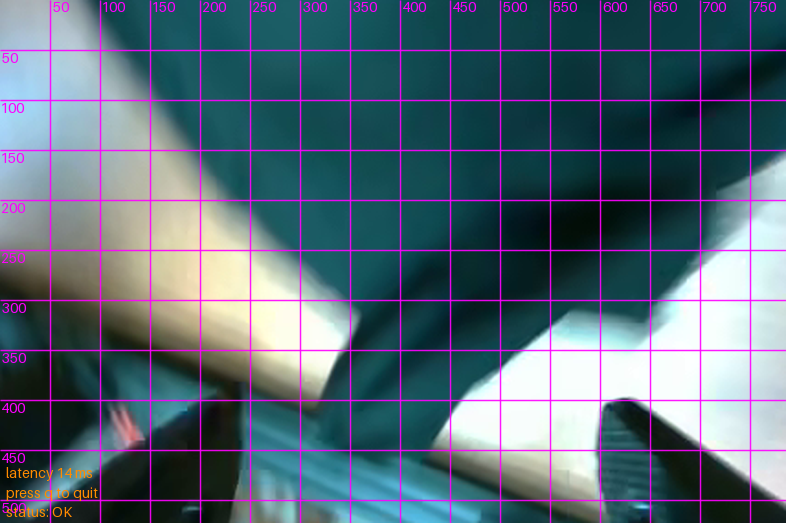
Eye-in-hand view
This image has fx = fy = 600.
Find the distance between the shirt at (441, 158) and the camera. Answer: Looks like 8 inches.
